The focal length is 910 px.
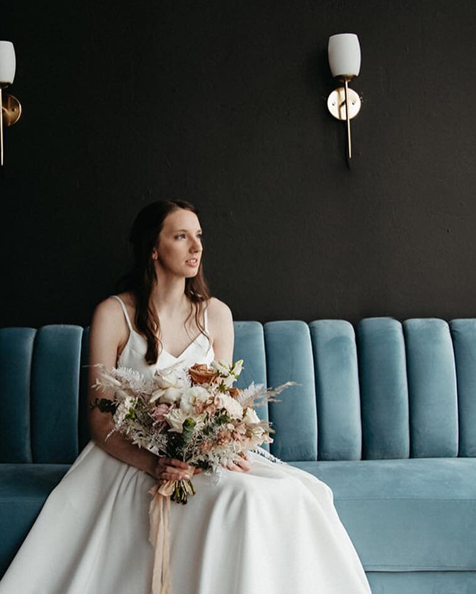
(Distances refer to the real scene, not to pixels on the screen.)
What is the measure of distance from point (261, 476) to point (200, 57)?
217 centimetres

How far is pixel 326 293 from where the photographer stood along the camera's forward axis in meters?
4.19

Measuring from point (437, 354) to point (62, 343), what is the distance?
153cm

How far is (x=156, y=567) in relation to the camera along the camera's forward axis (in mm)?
2548

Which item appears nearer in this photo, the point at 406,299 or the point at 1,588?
the point at 1,588

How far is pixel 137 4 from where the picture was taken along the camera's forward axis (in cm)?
417

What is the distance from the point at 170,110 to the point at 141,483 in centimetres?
200

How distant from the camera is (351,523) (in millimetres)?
3035

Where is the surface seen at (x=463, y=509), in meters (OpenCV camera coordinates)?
(0.73, 0.69, 3.06)

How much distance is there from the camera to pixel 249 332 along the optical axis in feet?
12.4

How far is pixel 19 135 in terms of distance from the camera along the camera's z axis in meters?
4.14

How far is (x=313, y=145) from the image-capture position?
4.18m

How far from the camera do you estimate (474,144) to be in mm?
4238

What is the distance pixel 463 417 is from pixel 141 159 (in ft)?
5.89

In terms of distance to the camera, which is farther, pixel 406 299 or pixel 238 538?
pixel 406 299

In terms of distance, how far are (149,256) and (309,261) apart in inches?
43.3

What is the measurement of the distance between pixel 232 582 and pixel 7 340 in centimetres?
170

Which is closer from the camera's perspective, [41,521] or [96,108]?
[41,521]

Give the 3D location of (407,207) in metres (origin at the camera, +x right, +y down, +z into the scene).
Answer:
(0.77, -0.41, 4.22)

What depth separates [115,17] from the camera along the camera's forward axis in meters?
4.17

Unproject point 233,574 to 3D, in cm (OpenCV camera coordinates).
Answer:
(-1, 74, 248)
